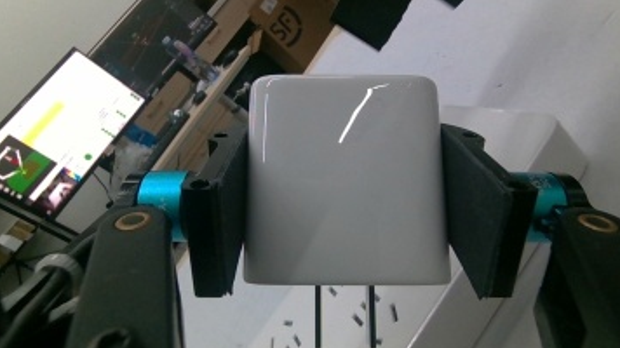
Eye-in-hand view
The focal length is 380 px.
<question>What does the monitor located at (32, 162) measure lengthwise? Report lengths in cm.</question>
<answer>Approximately 61.6 cm</answer>
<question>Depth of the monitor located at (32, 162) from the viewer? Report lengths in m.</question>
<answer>Approximately 1.462 m</answer>
